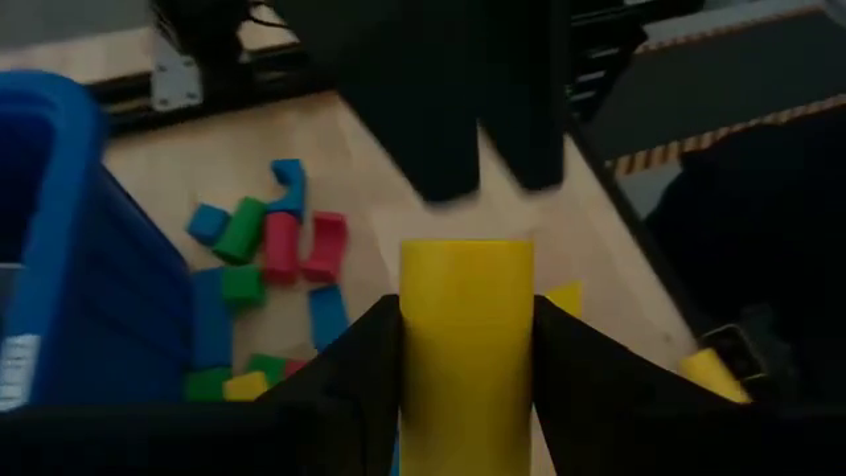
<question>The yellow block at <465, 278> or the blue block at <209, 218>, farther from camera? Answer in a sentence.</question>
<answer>Out of the yellow block at <465, 278> and the blue block at <209, 218>, the one further from the camera is the blue block.</answer>
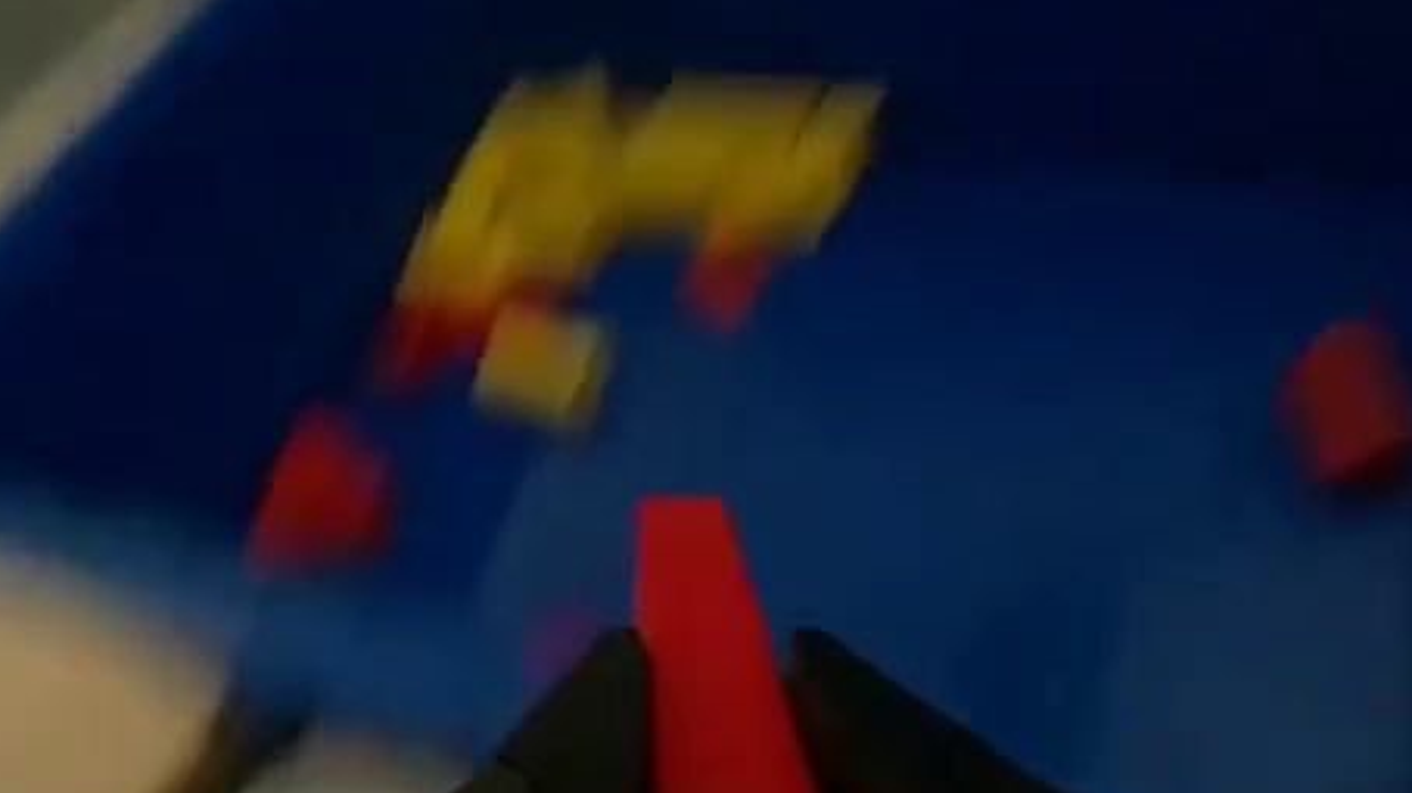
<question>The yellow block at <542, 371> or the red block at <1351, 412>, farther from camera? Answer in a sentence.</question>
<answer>Out of the yellow block at <542, 371> and the red block at <1351, 412>, the one further from the camera is the yellow block.</answer>
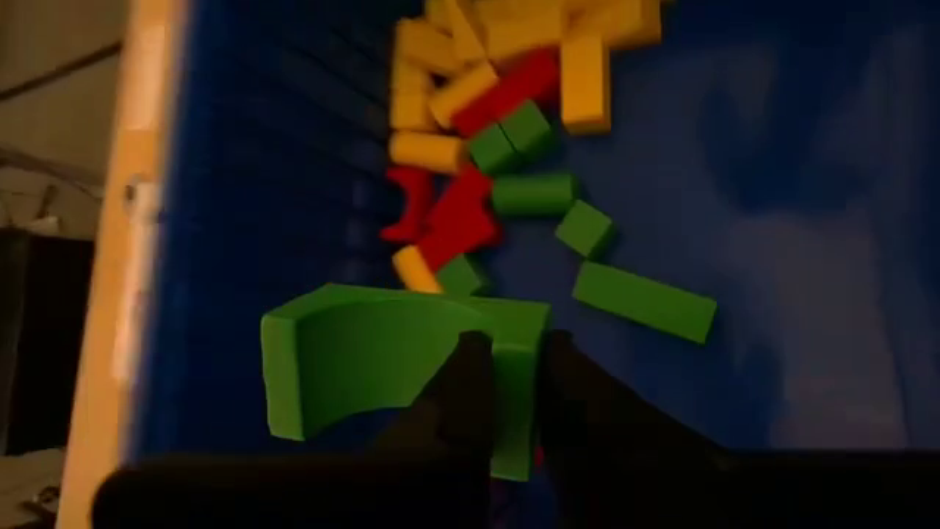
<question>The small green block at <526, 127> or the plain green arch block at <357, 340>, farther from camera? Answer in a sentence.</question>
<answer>Out of the small green block at <526, 127> and the plain green arch block at <357, 340>, the one further from the camera is the small green block.</answer>
